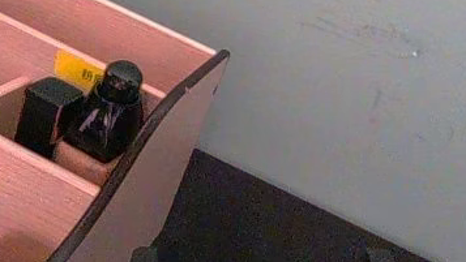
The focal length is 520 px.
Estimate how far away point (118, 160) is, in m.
0.225
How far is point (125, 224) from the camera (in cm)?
24.2
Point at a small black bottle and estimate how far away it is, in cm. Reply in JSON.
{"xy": [103, 129], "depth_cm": 21.9}
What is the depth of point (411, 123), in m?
0.403
